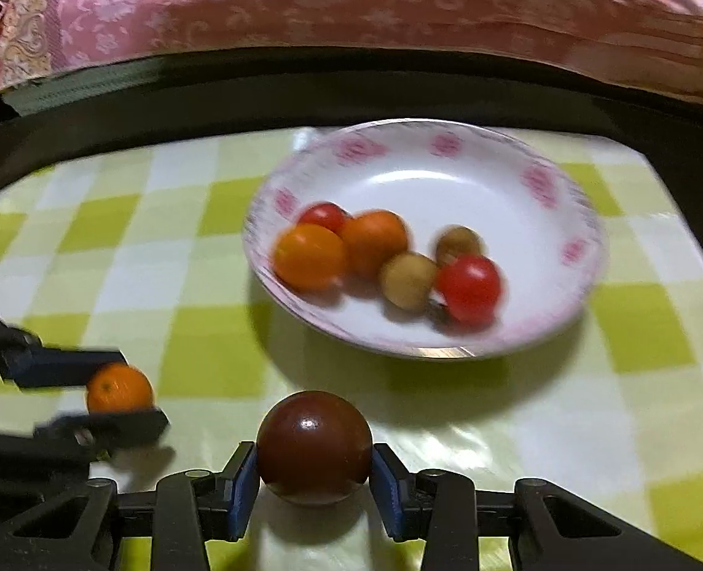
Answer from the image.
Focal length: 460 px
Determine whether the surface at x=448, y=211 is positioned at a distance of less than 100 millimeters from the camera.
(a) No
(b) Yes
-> a
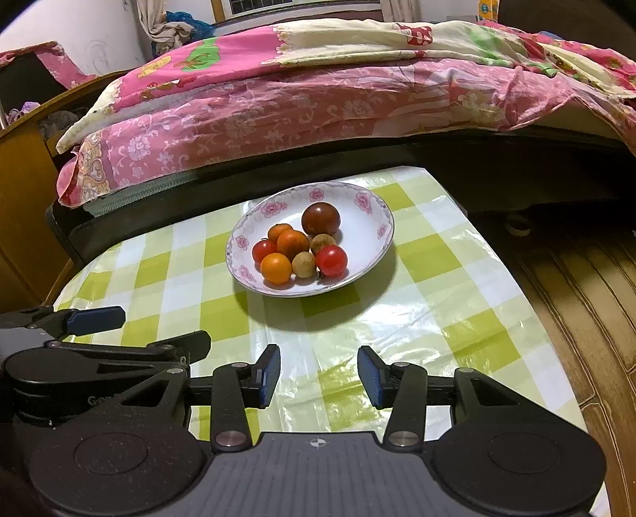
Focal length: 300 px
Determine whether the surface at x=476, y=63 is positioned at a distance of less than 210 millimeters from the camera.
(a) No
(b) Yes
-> a
